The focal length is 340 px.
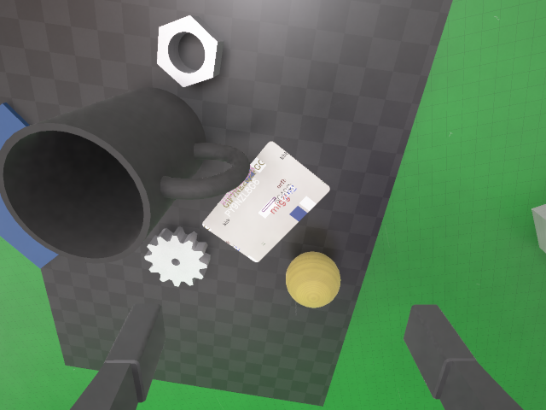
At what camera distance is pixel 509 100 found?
0.656 feet

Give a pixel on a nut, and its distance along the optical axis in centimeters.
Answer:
(171, 50), 19.1 centimeters

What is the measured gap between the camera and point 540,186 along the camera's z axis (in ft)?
0.729

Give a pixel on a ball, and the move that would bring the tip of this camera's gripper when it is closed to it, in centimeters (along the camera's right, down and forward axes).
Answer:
(313, 279), offset (2.3, 1.3, 11.9)

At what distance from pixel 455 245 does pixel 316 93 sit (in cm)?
15.3

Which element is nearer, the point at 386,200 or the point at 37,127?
the point at 37,127

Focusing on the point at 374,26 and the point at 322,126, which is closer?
the point at 374,26

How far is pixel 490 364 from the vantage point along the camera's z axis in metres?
0.301

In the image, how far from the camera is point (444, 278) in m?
0.263

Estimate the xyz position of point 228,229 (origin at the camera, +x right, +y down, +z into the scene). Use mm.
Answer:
(-34, 18, 255)

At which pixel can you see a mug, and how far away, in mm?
(95,188), 201 mm

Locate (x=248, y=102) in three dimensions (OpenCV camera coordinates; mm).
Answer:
(-15, -64, 211)

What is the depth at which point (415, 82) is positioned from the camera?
197 mm

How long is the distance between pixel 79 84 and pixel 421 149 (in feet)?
0.735

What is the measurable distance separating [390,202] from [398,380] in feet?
0.634

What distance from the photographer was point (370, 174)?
22.6 cm

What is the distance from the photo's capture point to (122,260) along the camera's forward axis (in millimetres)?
279

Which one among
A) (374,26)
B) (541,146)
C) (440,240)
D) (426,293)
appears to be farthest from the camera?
(426,293)

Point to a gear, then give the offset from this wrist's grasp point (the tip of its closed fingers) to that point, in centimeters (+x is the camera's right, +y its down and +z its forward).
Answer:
(177, 256), offset (-7.7, 0.2, 14.9)

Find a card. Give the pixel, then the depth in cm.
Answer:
(265,202), 24.1 cm

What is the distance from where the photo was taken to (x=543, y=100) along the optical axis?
0.198 metres

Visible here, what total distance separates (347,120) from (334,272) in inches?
4.04
